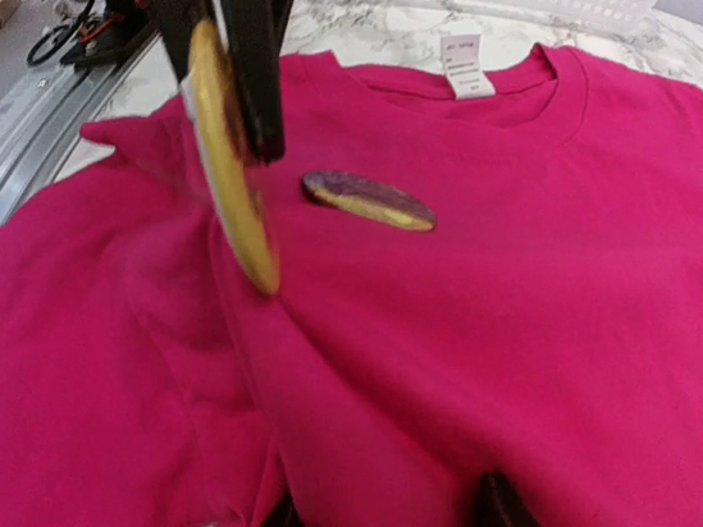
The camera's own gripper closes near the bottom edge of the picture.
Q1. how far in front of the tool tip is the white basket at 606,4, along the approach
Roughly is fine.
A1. 31 cm

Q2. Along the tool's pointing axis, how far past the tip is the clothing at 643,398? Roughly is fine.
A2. 4 cm

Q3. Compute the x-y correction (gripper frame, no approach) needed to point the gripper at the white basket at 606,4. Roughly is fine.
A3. right by 19 cm; up by 17 cm

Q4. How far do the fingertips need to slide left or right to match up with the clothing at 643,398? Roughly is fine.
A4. right by 9 cm

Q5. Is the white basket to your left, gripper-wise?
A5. no

